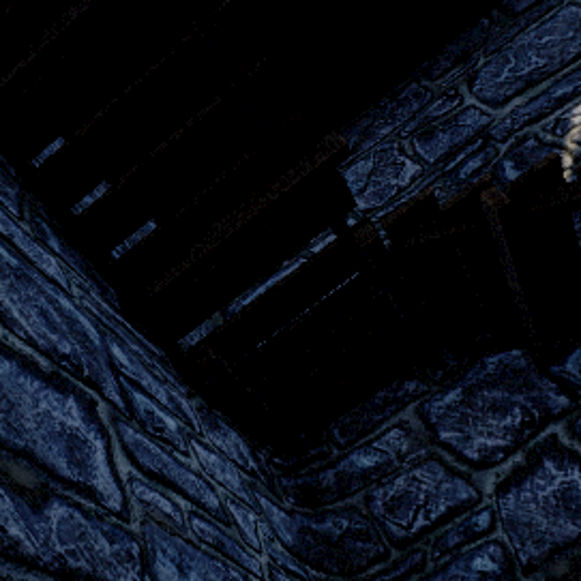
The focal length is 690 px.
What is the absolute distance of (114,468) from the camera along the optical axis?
2.79 m

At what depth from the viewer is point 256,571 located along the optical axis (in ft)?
11.5

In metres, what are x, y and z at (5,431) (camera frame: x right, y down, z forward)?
(-0.98, 0.48, 2.20)

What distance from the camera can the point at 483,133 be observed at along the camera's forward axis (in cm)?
725

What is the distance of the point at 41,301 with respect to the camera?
11.1ft

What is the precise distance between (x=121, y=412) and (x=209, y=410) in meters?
1.70

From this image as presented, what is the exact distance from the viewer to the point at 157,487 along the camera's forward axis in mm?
3075

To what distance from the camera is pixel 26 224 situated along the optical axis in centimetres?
404

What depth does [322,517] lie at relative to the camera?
17.4 ft

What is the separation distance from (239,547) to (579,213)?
4.19 meters

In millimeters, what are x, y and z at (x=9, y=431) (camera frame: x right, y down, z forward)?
(-972, 490, 2229)

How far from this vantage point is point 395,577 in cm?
485

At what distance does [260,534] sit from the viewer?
4.04 m

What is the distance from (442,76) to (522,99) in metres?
1.07

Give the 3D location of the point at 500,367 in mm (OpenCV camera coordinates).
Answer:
(1619, 661, 5577)

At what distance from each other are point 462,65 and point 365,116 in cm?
106

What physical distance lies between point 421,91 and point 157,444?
18.9ft
